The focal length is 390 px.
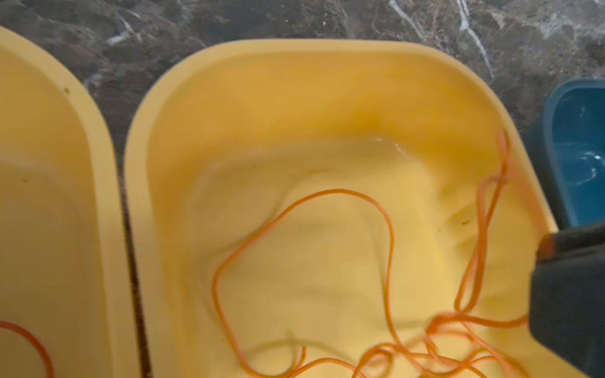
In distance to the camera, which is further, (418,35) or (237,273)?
(418,35)

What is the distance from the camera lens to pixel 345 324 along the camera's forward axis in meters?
0.187

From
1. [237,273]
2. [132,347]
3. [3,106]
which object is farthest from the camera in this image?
[237,273]

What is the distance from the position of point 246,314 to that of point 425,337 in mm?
90

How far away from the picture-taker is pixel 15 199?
0.174 metres

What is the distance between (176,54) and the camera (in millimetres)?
222

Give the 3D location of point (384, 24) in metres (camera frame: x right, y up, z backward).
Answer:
(0.058, 0.106, -0.269)

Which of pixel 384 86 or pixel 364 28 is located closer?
pixel 384 86

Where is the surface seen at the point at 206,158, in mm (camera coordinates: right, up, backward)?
(-41, 12, -186)

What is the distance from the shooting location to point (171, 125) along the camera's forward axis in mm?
147

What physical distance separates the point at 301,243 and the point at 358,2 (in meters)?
0.167

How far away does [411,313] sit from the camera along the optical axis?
0.196 m

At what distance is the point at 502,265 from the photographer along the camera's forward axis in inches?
7.24

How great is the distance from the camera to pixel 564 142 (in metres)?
0.260

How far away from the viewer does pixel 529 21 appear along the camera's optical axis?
0.317 m

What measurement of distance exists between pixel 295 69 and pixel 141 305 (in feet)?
0.325

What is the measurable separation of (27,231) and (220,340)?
0.082 m

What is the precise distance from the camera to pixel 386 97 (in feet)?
0.639

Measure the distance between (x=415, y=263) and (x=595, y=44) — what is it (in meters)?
0.303

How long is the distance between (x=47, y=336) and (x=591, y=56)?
1.403ft

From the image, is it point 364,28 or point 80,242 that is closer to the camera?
point 80,242

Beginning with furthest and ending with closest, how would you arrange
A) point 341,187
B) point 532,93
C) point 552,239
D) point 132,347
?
point 532,93
point 341,187
point 132,347
point 552,239

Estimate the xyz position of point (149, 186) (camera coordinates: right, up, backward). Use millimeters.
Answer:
(-44, 0, -128)
